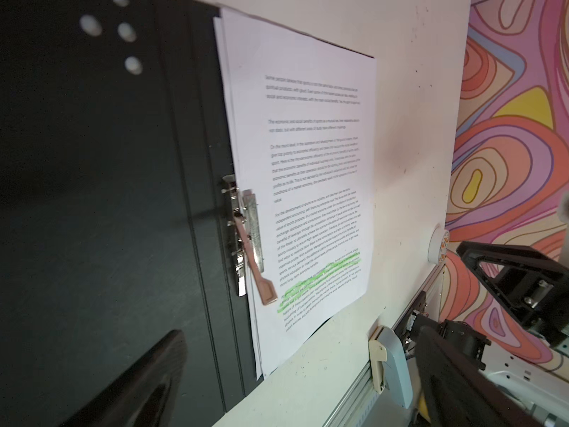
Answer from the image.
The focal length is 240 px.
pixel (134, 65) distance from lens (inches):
5
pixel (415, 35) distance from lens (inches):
14
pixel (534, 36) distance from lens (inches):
19
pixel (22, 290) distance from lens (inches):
5
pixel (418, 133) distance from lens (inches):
17
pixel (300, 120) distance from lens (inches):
9
